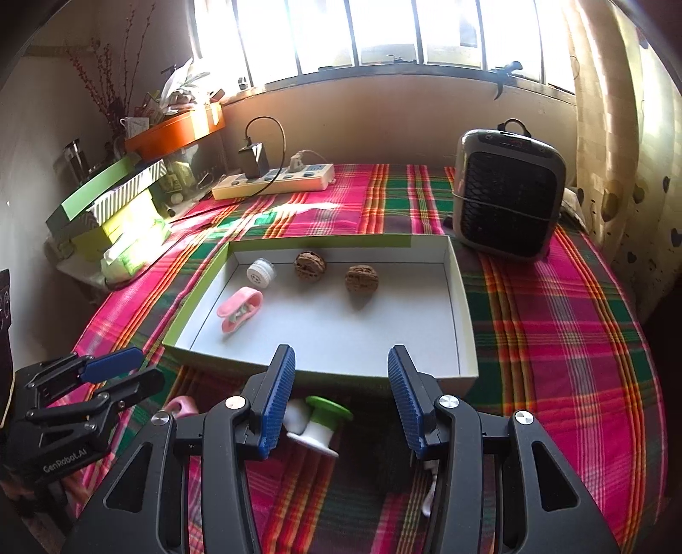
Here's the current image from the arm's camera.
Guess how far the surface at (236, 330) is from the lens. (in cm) 23 centimeters.
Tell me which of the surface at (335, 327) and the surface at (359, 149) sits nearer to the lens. The surface at (335, 327).
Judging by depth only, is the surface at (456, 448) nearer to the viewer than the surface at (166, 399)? Yep.
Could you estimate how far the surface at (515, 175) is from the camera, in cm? 18 centimeters.
